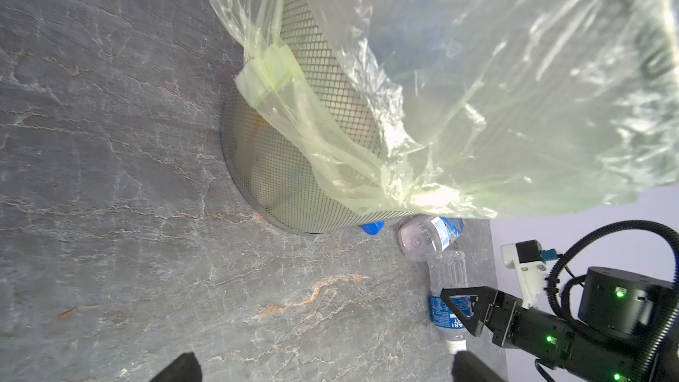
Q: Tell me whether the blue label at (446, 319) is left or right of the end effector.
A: right
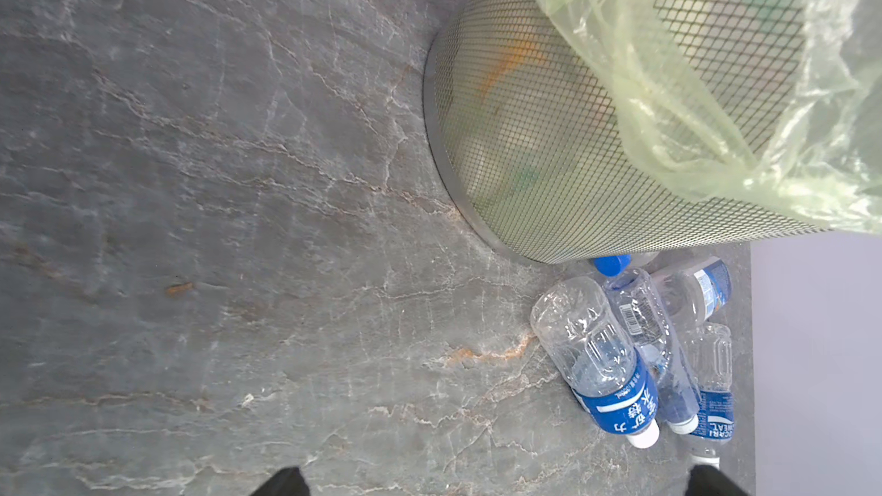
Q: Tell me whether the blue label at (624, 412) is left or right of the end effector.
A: right
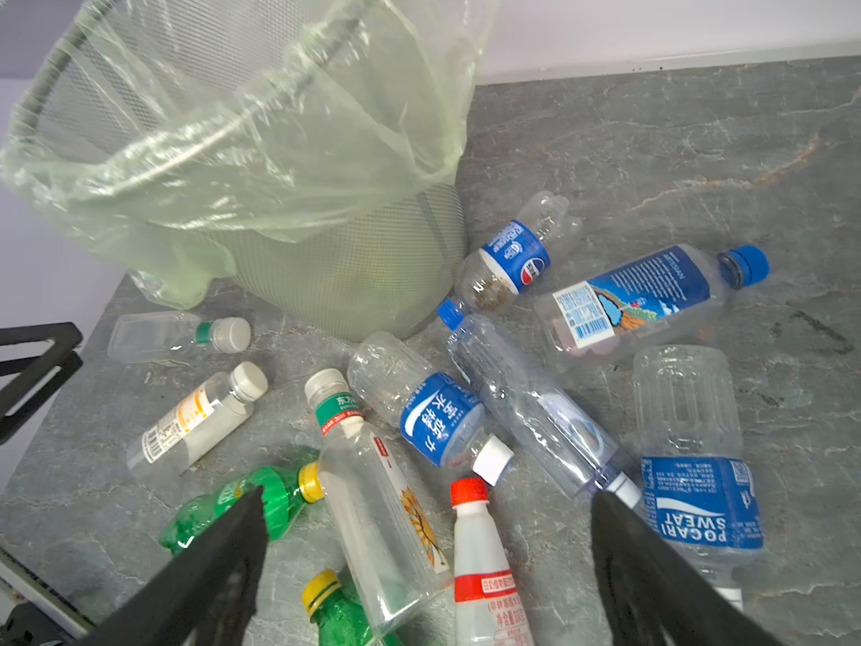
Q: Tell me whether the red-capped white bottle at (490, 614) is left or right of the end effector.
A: right
